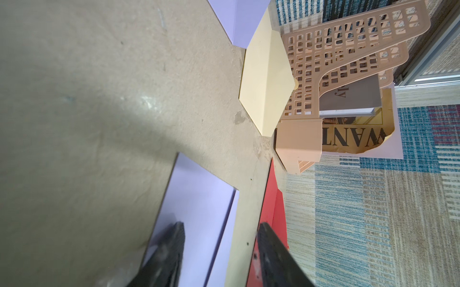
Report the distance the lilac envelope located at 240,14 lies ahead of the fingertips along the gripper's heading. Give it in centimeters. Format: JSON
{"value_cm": 14.0}

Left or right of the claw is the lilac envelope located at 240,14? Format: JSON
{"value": "right"}

